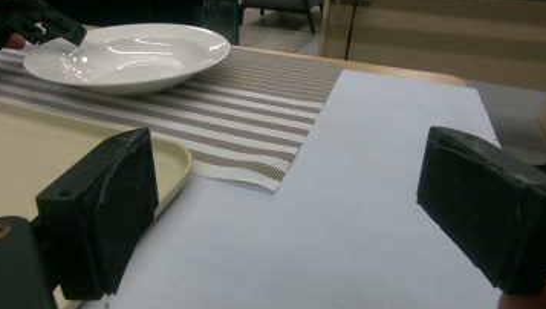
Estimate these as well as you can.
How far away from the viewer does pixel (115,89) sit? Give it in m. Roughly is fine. 0.31 m.
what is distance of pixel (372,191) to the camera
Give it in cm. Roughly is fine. 23 cm.
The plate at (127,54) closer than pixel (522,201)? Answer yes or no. No.
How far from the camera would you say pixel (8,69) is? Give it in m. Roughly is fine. 0.39 m.
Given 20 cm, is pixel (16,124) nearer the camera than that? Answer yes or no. No.
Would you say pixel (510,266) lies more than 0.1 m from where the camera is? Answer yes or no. No.
